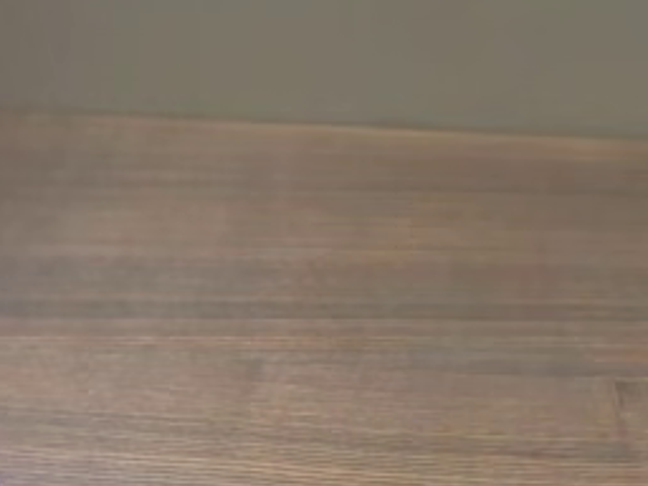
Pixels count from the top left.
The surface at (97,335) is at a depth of 16 in.
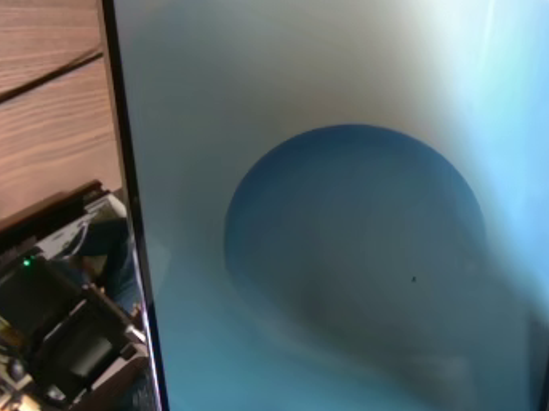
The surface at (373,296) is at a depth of 3 in.
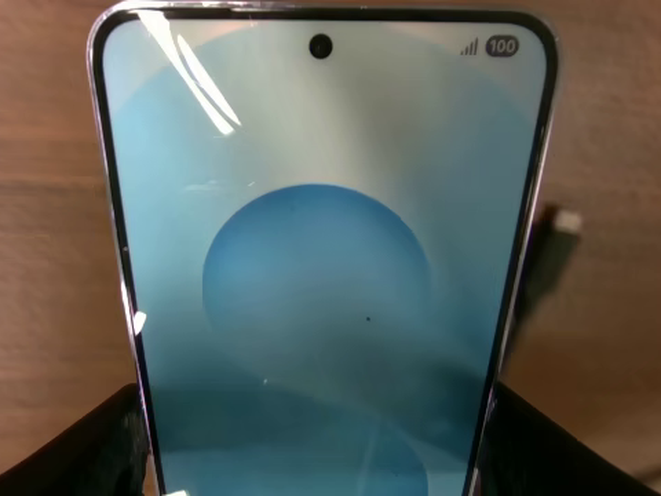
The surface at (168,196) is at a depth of 3 in.
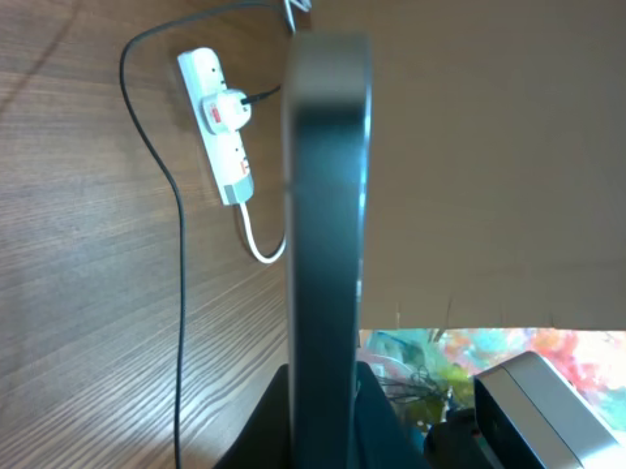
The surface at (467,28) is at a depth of 32 in.
